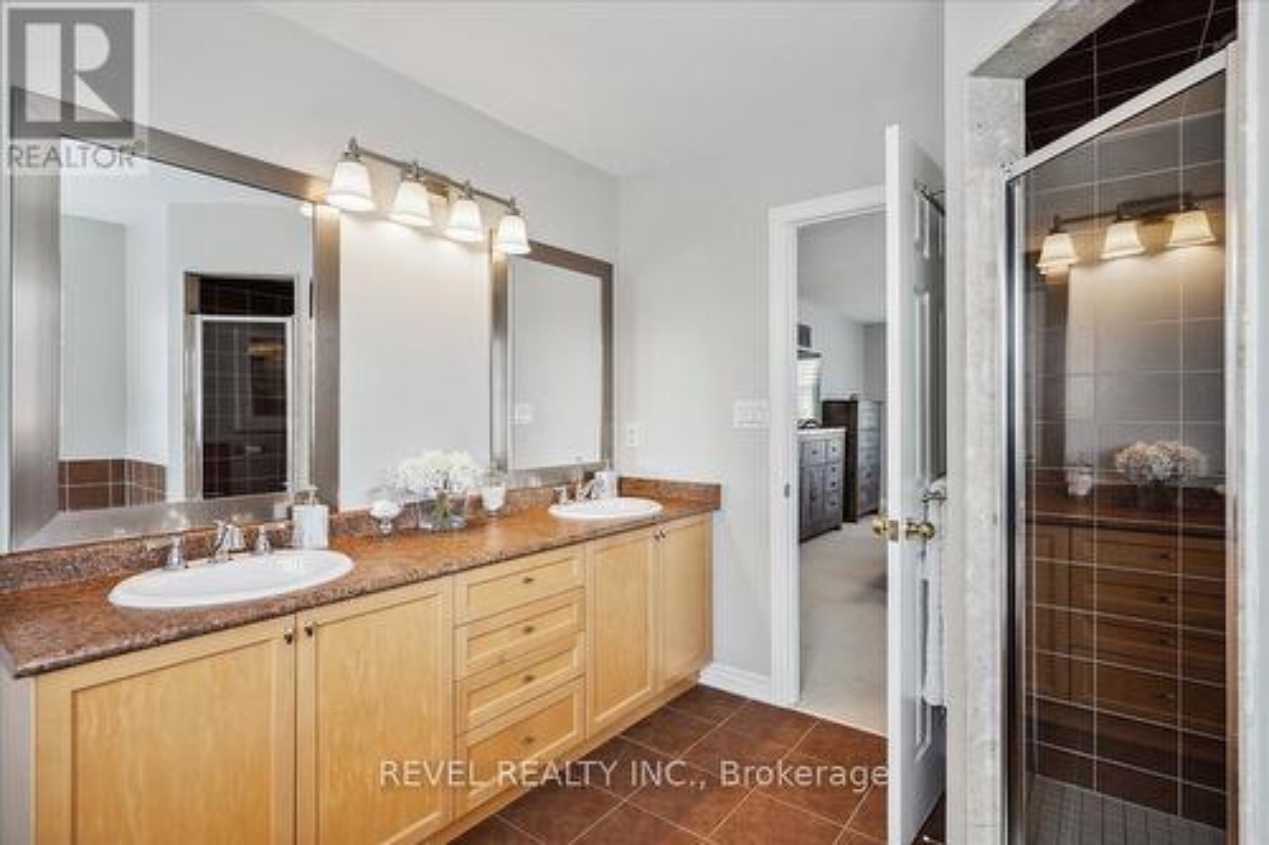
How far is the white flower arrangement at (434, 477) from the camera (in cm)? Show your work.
Edges: (394, 474), (483, 474)
Real size ≈ 31.0 cm
Size in pixels = 483 − 394 = 89 px
Focal length ≈ 620 px
Depth = focal length × real size / size in pixels = 620 × 31.0 / 89 = 216.0 cm
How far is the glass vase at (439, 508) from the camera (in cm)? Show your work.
Edges: (417, 511), (468, 511)
Real size ≈ 18.1 cm
Size in pixels = 468 − 417 = 51 px
Depth = focal length × real size / size in pixels = 620 × 18.1 / 51 = 220.0 cm
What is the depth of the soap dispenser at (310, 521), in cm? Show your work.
Edges: (310, 486), (310, 549)
Real size ≈ 18.9 cm
Size in pixels = 549 − 486 = 63 px
Depth = focal length × real size / size in pixels = 620 × 18.9 / 63 = 186.0 cm
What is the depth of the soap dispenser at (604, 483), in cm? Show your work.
Edges: (604, 463), (604, 500)
Real size ≈ 17.5 cm
Size in pixels = 500 − 463 = 37 px
Depth = focal length × real size / size in pixels = 620 × 17.5 / 37 = 293.2 cm
